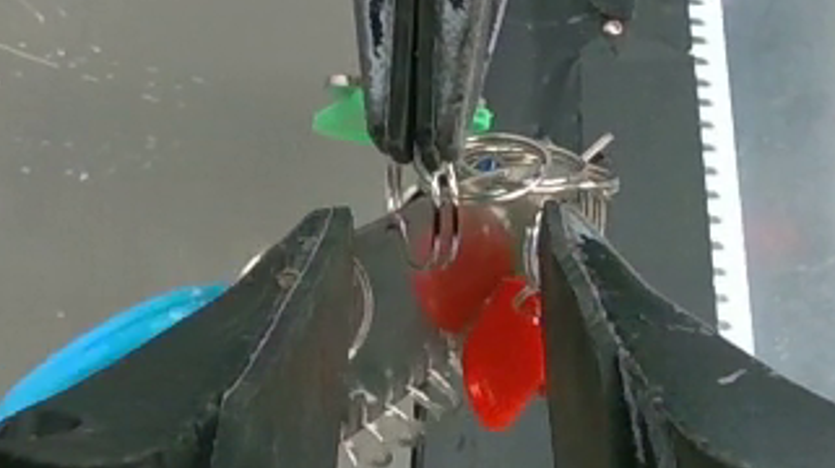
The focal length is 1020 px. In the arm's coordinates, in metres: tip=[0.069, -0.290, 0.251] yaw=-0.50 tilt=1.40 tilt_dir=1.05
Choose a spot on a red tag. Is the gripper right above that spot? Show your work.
Red tag: pixel (505, 373)
Where the gripper would land: (441, 231)
Error right in the image ≈ 0.011 m
Error up in the image ≈ -0.017 m
Image right, in the arm's axes = (cos(yaw), sin(yaw)) = (cos(-0.50), sin(-0.50)) = (0.878, -0.479)
Image up, in the arm's axes = (-sin(yaw), cos(yaw)) = (0.479, 0.878)
Move = error right * image right + error up * image up = 0.011 * (0.878, -0.479) + (-0.017) * (0.479, 0.878) = (0.002, -0.020) m
Target = tip + move = (0.069, -0.290) + (0.002, -0.020) = (0.071, -0.310) m
Length of the move = sqrt(0.002^2 + (-0.020)^2) = 0.02010 m
Lined up (within 0.02 m)? 0.02010 >= 0.02, so no
